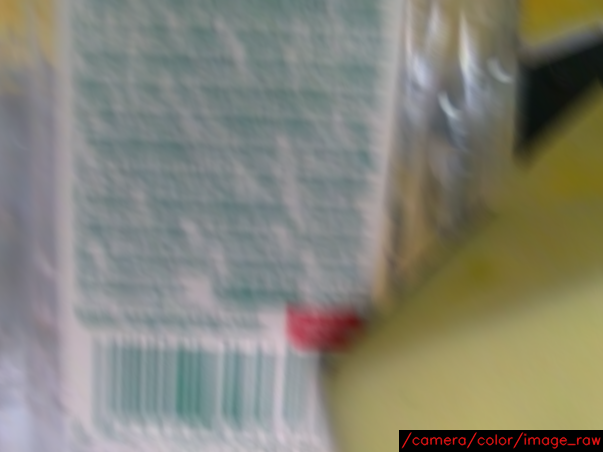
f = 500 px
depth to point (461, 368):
3.5 centimeters
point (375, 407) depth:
3.9 centimeters
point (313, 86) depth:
5.2 centimeters
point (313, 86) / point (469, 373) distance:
3.2 centimeters
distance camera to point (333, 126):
5.3 centimeters
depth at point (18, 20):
5.5 centimeters
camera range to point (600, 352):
3.1 centimeters
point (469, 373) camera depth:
3.5 centimeters
